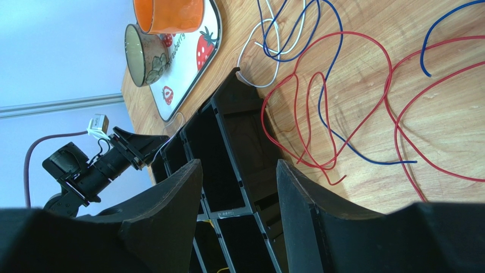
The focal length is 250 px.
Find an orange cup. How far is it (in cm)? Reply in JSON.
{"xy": [165, 16], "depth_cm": 35.9}
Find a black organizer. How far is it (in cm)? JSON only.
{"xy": [250, 187], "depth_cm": 27.7}
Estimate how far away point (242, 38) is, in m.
0.341
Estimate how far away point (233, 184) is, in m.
0.388
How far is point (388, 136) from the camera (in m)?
0.218
